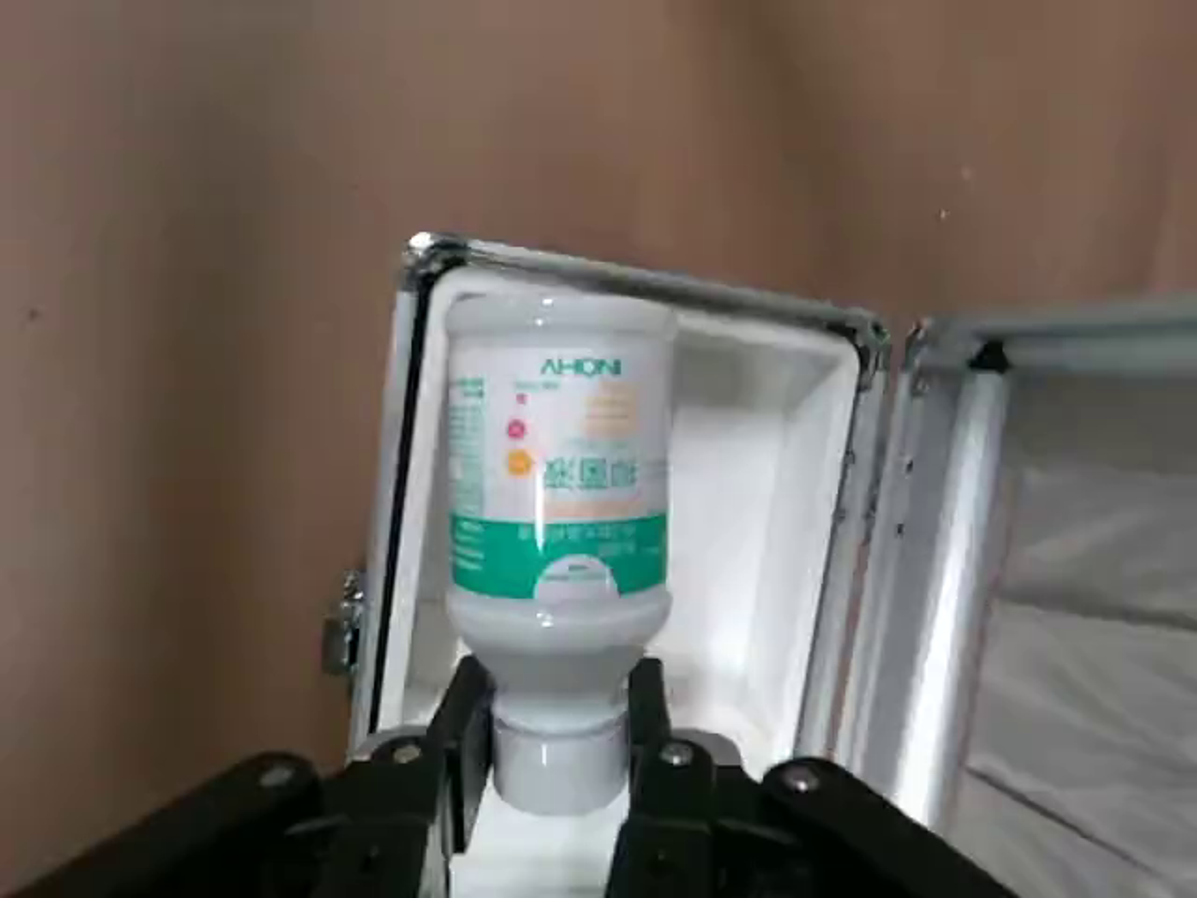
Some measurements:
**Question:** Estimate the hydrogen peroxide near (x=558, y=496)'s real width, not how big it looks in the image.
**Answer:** 4.1 cm

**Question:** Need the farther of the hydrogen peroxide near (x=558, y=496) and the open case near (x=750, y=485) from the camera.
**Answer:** the open case

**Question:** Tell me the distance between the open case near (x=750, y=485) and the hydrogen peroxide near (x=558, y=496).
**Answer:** 16.7 cm

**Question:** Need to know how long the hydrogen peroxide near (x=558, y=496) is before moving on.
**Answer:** 9.7 cm

